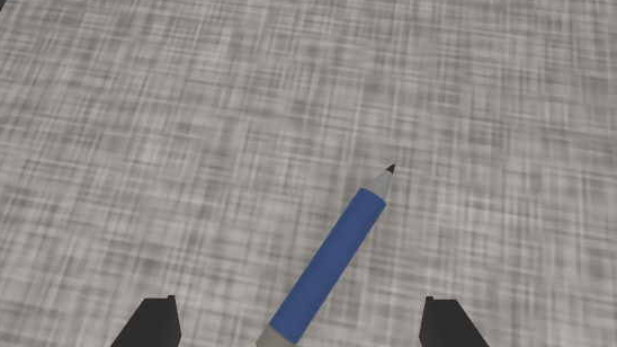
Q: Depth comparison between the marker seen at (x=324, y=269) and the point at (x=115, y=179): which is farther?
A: the point at (x=115, y=179)
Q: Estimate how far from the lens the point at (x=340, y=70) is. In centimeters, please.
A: approx. 26.7 centimeters
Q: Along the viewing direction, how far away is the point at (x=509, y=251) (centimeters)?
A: approx. 22.7 centimeters
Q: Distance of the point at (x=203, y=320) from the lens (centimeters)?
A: approx. 21.9 centimeters
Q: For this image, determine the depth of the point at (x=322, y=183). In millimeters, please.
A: approx. 242 millimeters
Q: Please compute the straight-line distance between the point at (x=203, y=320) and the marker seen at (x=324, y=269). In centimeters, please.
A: approx. 7.4 centimeters
